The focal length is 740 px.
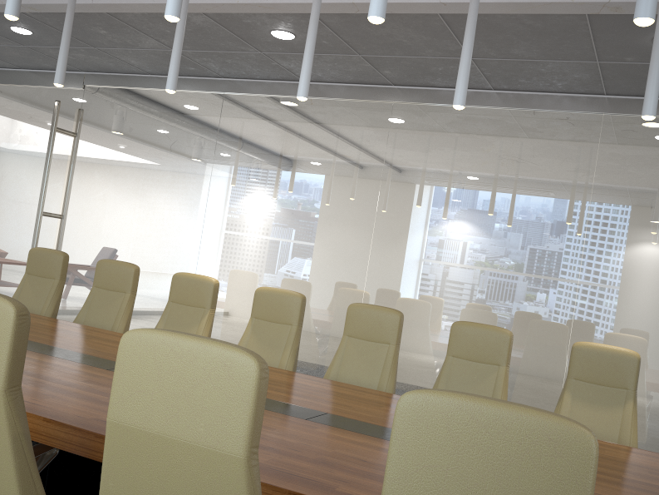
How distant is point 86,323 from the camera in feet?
20.7

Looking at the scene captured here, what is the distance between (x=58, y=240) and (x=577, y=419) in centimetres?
659

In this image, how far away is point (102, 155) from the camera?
8816 mm

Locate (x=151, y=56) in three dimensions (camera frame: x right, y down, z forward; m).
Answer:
(-1.85, -1.98, 7.73)

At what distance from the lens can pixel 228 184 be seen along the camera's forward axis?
26.4ft

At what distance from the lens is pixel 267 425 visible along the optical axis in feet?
10.7

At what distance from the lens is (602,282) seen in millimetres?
6395

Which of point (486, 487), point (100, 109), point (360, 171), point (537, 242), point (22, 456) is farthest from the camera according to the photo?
point (100, 109)

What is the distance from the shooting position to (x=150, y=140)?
8537 mm

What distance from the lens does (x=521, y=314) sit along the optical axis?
21.8 ft

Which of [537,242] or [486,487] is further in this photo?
[537,242]

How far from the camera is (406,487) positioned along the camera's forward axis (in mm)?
1601

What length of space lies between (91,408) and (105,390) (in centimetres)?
39

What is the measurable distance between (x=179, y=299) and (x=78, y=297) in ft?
10.6

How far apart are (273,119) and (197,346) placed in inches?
246

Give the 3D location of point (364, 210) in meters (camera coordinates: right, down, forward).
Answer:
(0.35, -0.37, 7.37)

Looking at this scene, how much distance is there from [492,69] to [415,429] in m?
5.18

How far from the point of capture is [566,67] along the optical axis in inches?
233

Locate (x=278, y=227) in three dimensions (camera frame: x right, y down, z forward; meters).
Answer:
(-0.53, -0.21, 7.76)

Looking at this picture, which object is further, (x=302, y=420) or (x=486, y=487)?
(x=302, y=420)

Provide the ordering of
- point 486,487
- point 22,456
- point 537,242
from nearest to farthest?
point 486,487 → point 22,456 → point 537,242

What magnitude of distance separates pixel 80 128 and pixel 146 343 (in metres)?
7.70

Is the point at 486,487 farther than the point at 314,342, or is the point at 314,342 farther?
the point at 314,342
